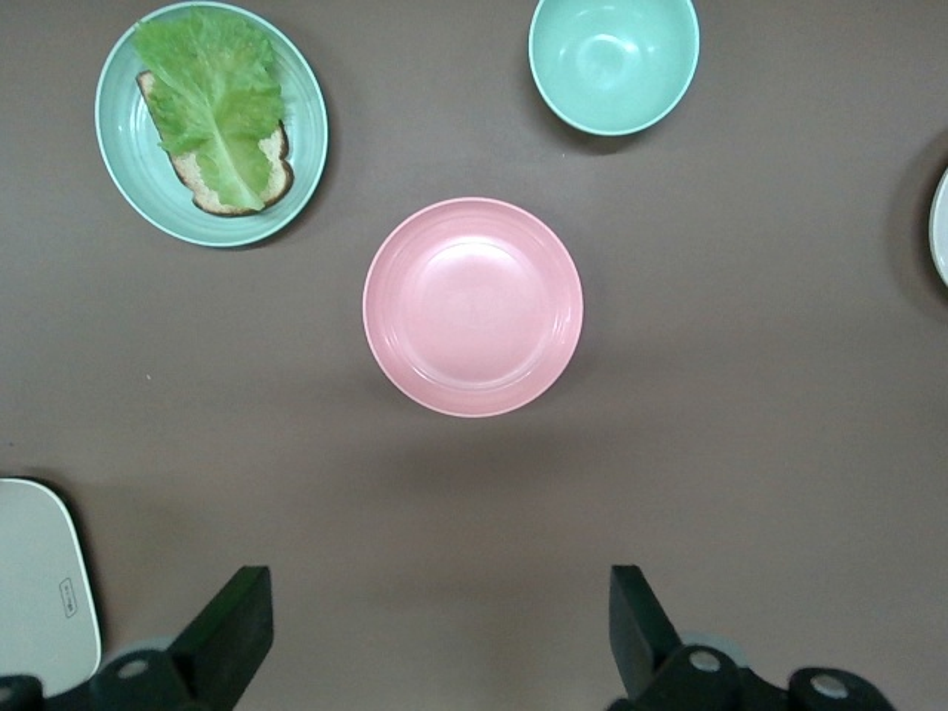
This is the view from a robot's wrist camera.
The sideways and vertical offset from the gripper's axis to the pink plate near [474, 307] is 0.6cm right and 8.0cm up.
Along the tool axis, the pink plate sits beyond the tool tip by 37.9cm.
